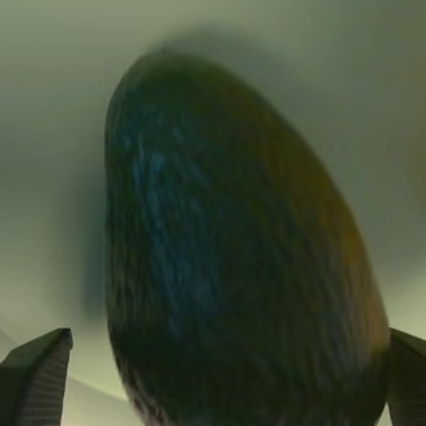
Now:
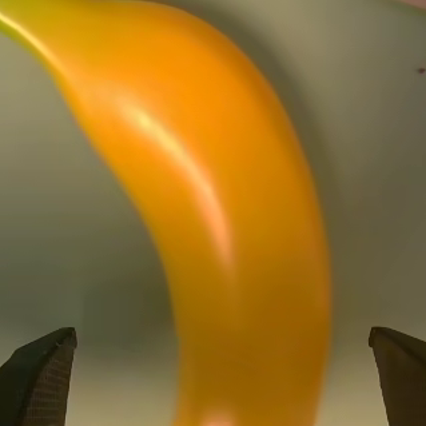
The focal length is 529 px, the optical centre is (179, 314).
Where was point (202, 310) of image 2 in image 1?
out of view
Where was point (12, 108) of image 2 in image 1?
out of view
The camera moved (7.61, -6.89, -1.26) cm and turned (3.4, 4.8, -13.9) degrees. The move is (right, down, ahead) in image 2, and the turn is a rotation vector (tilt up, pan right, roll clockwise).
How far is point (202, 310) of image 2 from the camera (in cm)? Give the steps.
Match in image 1: out of view, so can't triangulate
Depth by eye ≈ 12.2 cm
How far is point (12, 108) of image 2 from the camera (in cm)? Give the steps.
Match in image 1: out of view, so can't triangulate
Depth by eye ≈ 12.4 cm
